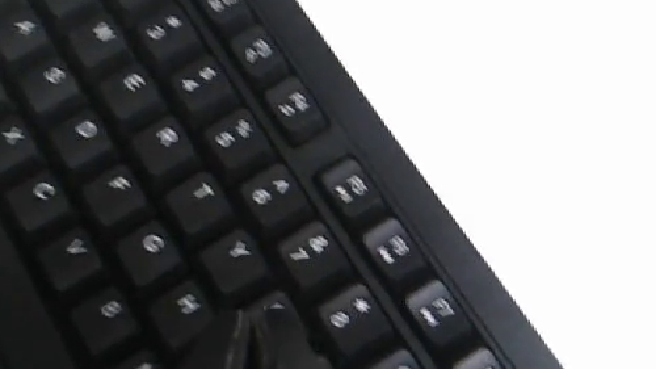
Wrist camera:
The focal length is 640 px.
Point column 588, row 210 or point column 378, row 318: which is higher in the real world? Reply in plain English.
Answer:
Point column 378, row 318 is higher.
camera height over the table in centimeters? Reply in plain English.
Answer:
It's 18.9 cm up.
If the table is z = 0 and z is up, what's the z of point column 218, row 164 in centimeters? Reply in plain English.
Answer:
It's 1.7 cm up.
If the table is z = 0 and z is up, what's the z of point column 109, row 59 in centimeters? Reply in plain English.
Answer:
It's 1.6 cm up.
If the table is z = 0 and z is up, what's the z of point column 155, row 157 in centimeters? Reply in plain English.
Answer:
Its height is 1.7 cm.
